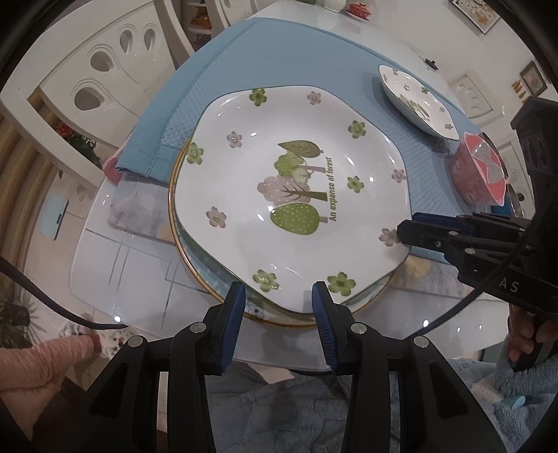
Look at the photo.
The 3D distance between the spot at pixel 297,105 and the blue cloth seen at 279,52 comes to 18.2 cm.
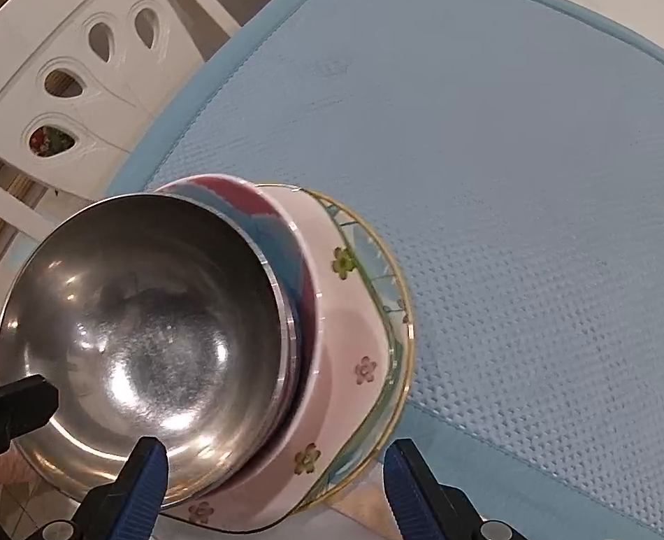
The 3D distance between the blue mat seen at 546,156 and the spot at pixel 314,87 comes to 19.1 cm.
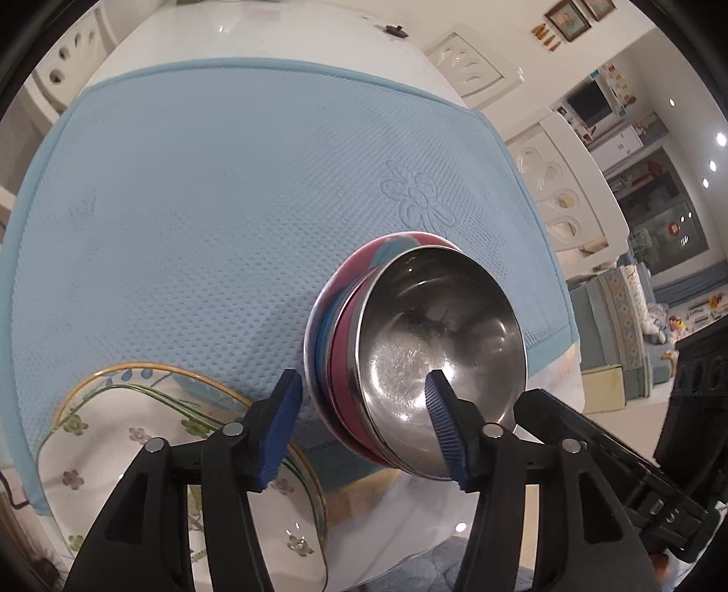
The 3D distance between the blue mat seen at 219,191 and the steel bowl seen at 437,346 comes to 20.6 cm.
